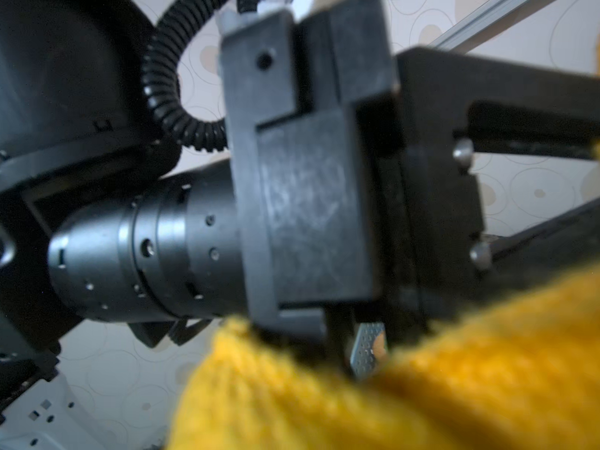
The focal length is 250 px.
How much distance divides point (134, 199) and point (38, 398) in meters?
0.32

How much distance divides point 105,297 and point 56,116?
0.189 feet

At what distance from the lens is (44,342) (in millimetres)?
105

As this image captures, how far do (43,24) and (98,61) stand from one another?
1.3 cm

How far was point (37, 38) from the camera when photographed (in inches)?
2.94

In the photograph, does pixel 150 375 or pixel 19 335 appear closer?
pixel 19 335

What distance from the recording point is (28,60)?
7.4cm

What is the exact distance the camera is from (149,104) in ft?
0.28

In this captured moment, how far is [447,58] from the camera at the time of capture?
0.172ft

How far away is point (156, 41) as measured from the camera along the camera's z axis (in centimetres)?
8.3

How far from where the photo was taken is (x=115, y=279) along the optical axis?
0.09 metres

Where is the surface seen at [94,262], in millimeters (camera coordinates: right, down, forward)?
(-73, 12, 91)

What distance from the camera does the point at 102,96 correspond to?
85mm

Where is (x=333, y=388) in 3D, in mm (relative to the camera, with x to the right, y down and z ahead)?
(6, 26, 43)

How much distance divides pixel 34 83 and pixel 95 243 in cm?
4.8

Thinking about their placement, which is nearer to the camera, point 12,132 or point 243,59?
point 243,59

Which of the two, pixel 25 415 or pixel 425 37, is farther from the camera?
pixel 425 37
